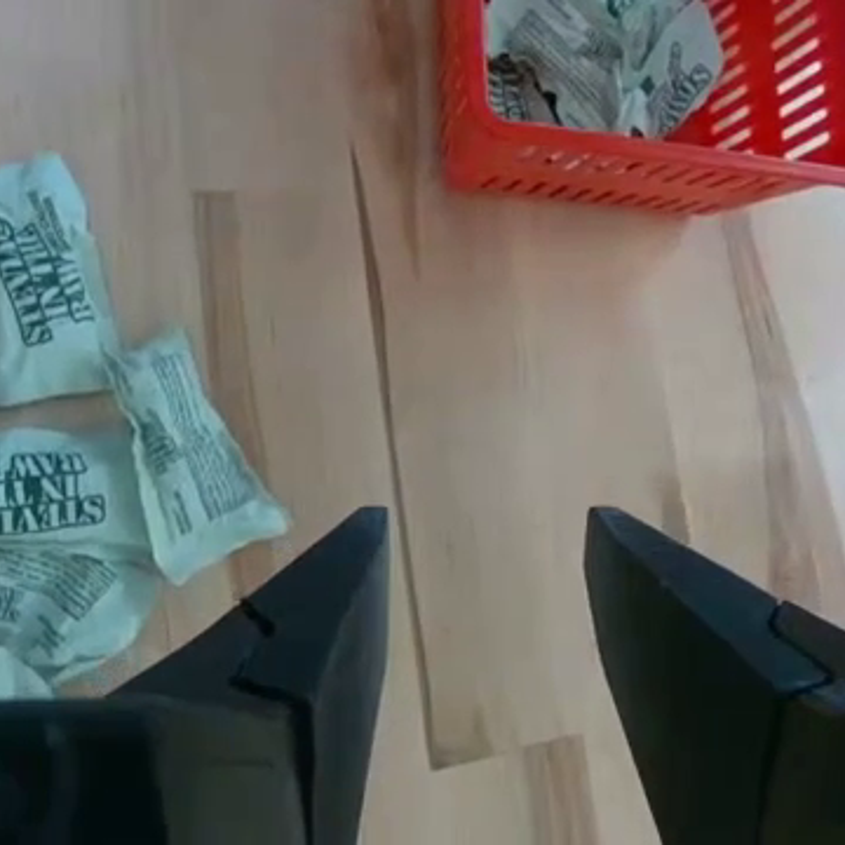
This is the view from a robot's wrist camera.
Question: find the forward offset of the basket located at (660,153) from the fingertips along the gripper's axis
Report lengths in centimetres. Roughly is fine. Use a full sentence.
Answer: Along the gripper's pointing direction, the basket located at (660,153) lies ahead of the fingertips by 9 centimetres.

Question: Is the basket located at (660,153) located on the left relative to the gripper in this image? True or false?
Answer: False

